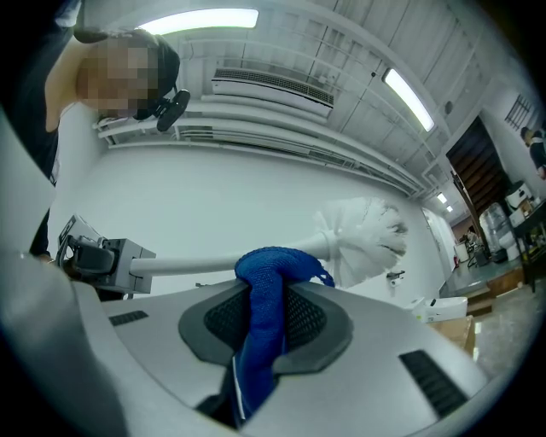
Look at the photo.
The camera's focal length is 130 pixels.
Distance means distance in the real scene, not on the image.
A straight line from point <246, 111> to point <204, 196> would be 929 mm long.
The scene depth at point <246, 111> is 1060 mm.
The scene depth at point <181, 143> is 1263 mm.
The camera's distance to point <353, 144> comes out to 1319 mm.
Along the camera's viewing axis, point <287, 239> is 1028 mm out.
